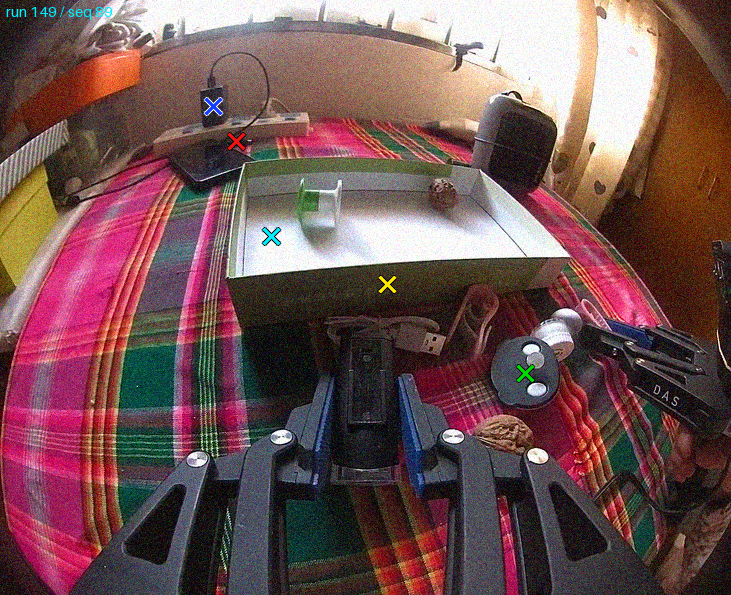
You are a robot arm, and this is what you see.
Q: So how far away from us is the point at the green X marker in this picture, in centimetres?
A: 12.9 cm
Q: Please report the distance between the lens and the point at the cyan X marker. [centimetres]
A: 19.1 cm
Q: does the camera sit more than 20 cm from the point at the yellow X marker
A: no
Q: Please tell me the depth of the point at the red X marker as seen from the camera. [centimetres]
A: 33.1 cm
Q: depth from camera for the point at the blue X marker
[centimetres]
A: 29.4 cm
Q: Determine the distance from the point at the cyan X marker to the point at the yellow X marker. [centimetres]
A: 10.0 cm
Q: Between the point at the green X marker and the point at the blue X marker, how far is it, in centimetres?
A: 49.1 cm
